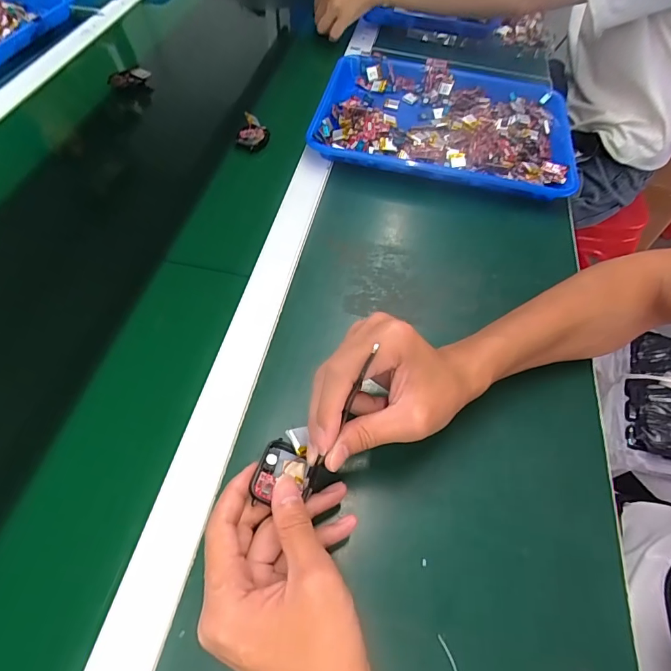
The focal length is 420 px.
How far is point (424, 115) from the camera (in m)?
0.57
